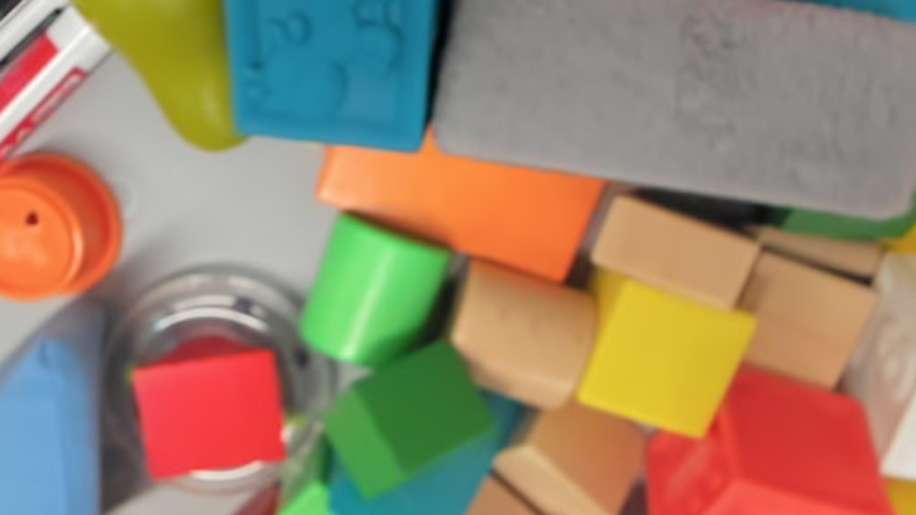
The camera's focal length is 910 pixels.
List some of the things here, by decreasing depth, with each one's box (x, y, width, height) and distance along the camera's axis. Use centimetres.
- red block: [133, 339, 153, 140]; 31.6 cm
- green cylinder block: [301, 214, 149, 152]; 29.7 cm
- yellow block: [578, 270, 178, 168]; 29.2 cm

